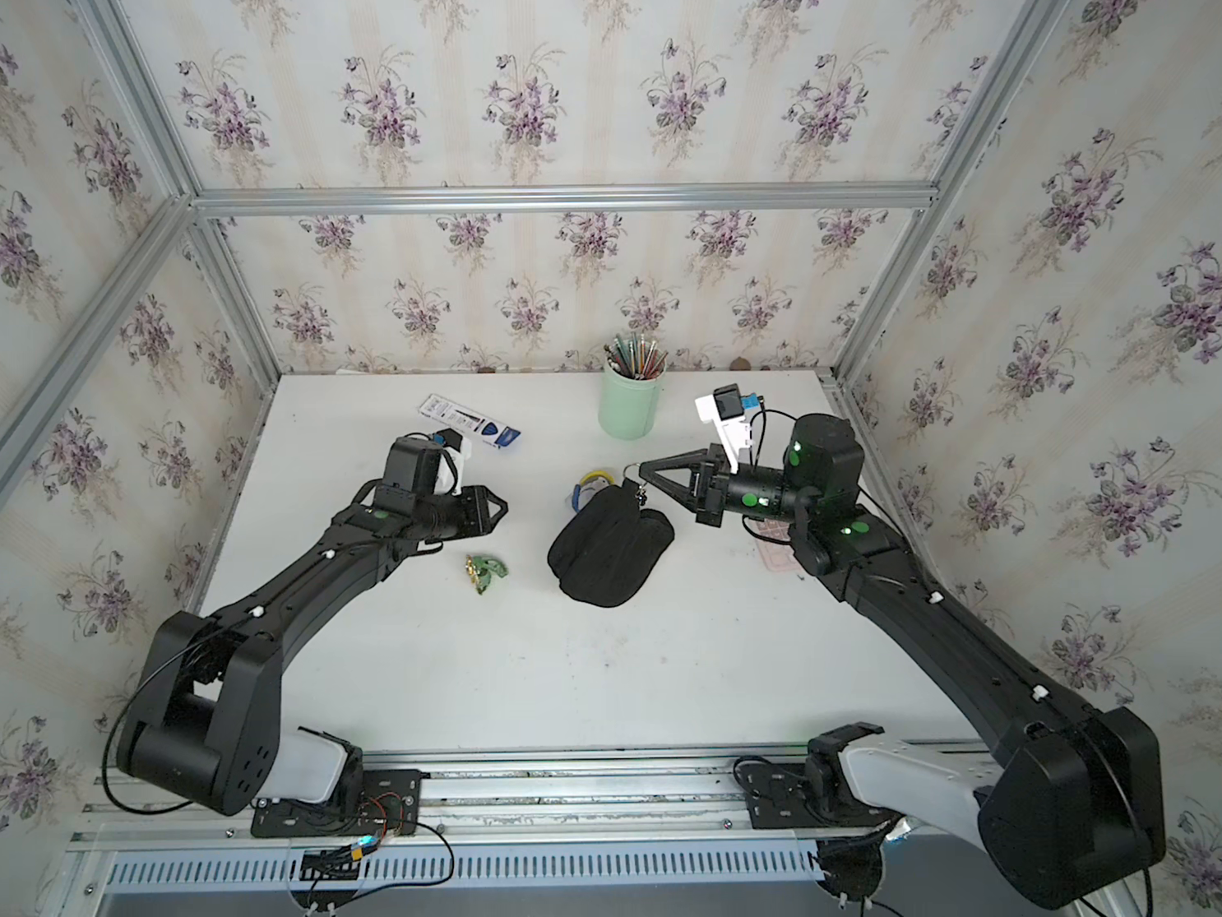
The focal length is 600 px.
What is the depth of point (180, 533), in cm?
96.9
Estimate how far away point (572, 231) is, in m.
1.049
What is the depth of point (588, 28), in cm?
81.5
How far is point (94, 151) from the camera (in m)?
0.782
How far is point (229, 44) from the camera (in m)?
0.816
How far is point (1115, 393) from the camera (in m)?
0.722
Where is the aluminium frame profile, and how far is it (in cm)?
(199, 200), 95.0 cm
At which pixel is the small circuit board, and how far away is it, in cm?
(340, 863), 72.4 cm
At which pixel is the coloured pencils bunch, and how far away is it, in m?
(639, 359), 1.071 m
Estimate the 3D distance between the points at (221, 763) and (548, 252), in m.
0.891
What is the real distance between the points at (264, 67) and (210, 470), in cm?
64.1
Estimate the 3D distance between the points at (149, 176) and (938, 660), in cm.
113.4
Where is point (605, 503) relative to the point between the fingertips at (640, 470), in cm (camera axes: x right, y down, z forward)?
-3.7, 4.4, 3.6
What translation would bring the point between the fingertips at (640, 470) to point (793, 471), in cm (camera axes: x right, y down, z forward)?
14.0, -0.5, -9.8
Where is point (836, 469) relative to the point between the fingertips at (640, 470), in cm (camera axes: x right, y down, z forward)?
16.3, -1.1, -14.1
